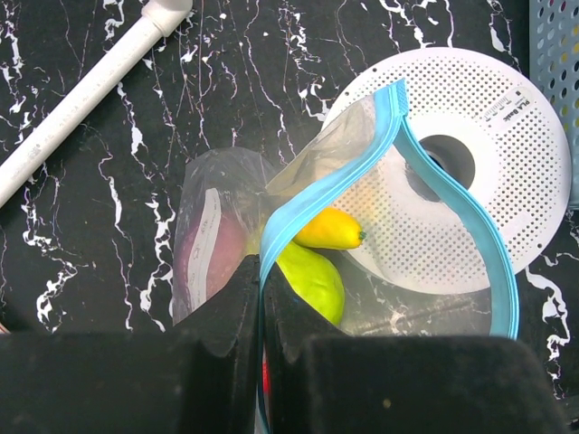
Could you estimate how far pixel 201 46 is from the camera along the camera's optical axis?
15.56 inches

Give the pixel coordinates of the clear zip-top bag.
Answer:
(226,186)

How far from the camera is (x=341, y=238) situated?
259mm

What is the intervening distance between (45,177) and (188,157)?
151 millimetres

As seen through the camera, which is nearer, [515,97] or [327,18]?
[515,97]

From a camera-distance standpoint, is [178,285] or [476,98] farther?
[178,285]

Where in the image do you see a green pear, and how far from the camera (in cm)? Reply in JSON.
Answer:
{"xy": [312, 280], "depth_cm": 26.6}

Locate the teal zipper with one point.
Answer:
[451,197]

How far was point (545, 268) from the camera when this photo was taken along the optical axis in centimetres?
37.5

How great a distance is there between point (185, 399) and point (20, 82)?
480mm

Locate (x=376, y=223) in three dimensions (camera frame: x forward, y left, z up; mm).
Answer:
(313, -68, -6)

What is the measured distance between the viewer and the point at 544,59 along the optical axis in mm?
357

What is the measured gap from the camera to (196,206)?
14.70 inches

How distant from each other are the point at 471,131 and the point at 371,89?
0.086 metres

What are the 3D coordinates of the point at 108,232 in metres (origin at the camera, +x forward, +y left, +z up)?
(0.381, 0.182, -0.016)

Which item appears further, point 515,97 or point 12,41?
point 12,41

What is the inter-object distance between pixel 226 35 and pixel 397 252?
273 millimetres

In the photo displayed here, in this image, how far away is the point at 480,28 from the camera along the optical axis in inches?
15.49

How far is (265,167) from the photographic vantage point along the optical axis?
38.2 cm

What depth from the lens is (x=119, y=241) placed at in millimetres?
380
